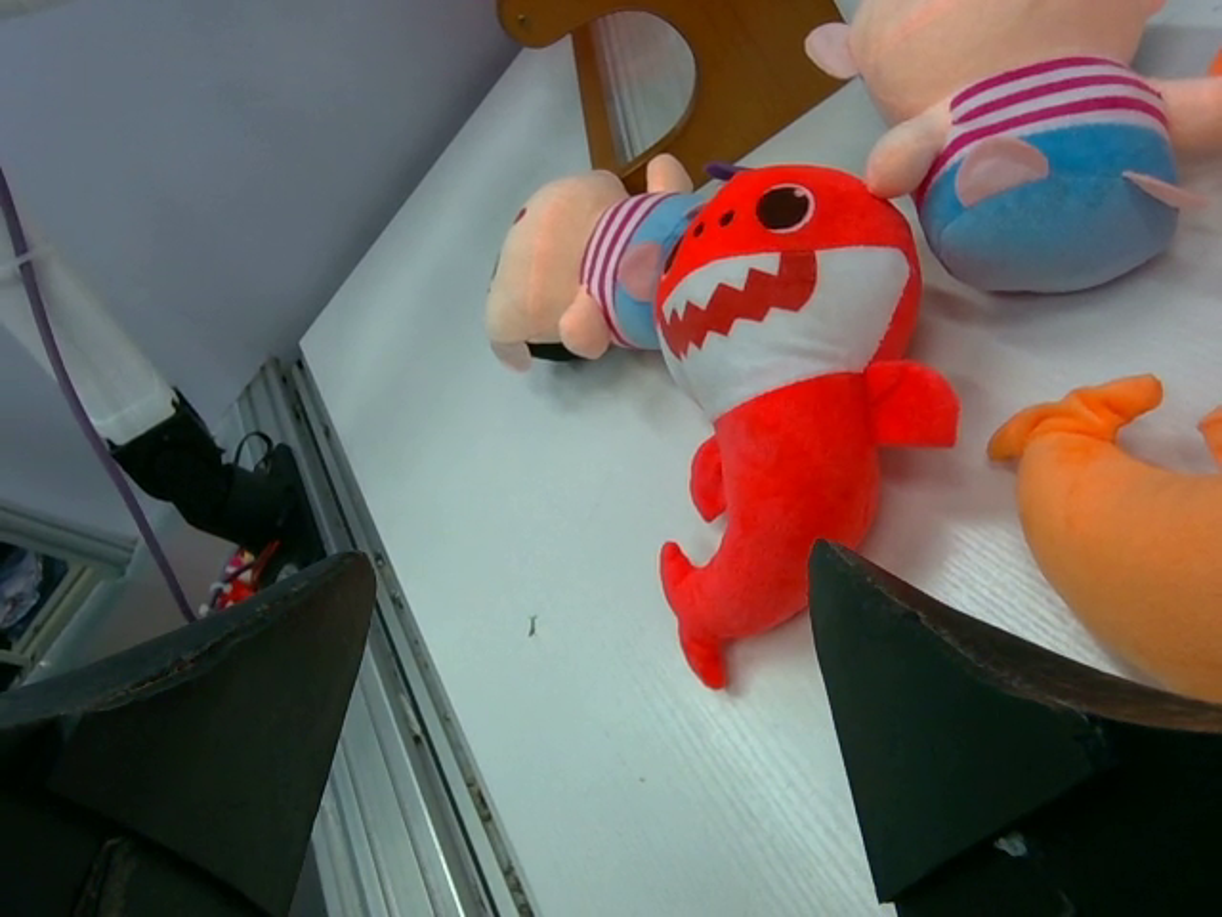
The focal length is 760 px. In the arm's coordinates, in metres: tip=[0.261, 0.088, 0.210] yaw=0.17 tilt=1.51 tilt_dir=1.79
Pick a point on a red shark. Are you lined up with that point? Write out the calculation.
Red shark: at (791, 285)
Spot straight below the gripper: (905, 762)
Gap right in the image ≈ 0.023 m (measured in the arm's xy plane; from this camera angle, the point appears left of the landing spot)
Gap up in the image ≈ 0.151 m
Image right, in the arm's axes = (cos(yaw), sin(yaw)) = (cos(0.17), sin(0.17)) = (0.986, 0.169)
Image up, in the arm's axes = (-sin(yaw), cos(yaw)) = (-0.169, 0.986)
Move = gap right · image right + gap up · image up = 0.023 · (0.986, 0.169) + 0.151 · (-0.169, 0.986) = (-0.003, 0.153) m
Target = tip + move = (0.261, 0.088) + (-0.003, 0.153) = (0.258, 0.241) m
Length of the move = √((-0.003)² + 0.153²) = 0.153 m
Lined up (within 0.02 m)? 0.153 ≥ 0.02, so no
